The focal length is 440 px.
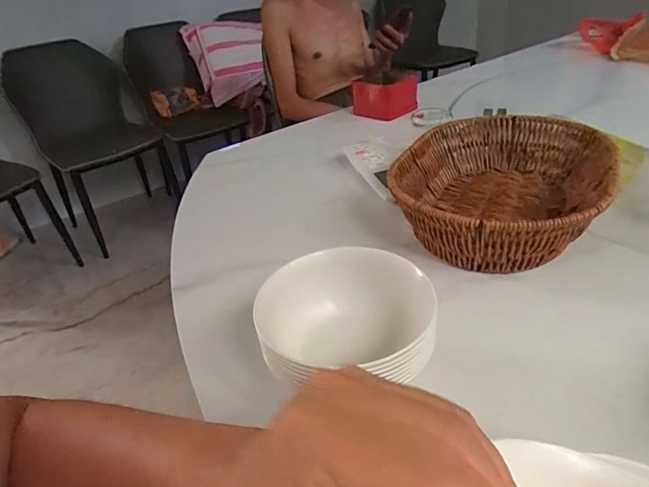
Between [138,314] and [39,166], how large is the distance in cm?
100.6

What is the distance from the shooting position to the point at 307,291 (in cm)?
32.3

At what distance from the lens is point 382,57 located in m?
1.563

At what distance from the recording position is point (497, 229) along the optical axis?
0.348 m

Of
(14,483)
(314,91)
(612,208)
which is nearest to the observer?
(14,483)

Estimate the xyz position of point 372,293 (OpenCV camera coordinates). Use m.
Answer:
(0.036, 0.038, 0.325)

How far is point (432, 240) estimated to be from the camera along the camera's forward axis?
0.409m

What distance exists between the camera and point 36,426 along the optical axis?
264 mm

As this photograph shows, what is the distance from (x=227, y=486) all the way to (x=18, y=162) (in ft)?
8.036

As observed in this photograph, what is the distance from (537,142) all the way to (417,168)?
17.5cm

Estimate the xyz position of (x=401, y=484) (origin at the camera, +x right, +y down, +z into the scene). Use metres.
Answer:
(0.021, 0.065, 0.117)

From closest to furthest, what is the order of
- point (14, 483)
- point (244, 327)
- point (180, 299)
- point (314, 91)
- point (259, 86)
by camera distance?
point (14, 483) < point (244, 327) < point (180, 299) < point (314, 91) < point (259, 86)

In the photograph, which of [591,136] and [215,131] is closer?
[591,136]

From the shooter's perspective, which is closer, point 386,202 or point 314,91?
point 386,202

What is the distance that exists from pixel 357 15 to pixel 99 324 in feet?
5.105

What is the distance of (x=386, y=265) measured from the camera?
1.050 feet

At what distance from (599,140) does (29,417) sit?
577mm

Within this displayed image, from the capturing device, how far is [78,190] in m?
2.101

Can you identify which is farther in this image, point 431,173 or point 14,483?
point 431,173

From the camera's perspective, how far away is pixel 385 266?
32.0 centimetres

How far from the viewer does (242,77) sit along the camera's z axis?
2404 mm

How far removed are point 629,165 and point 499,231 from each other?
0.272 metres

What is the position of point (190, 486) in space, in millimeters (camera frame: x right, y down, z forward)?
(-57, 103, 185)
